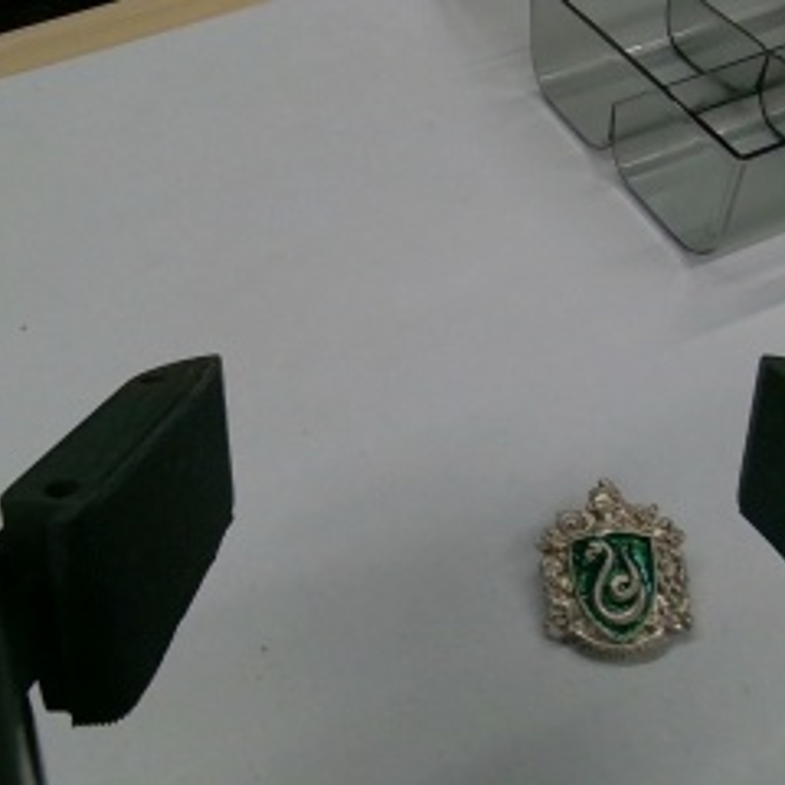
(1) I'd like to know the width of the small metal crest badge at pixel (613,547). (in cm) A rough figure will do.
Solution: About 3 centimetres
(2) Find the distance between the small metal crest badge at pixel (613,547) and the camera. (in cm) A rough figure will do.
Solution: About 16 centimetres
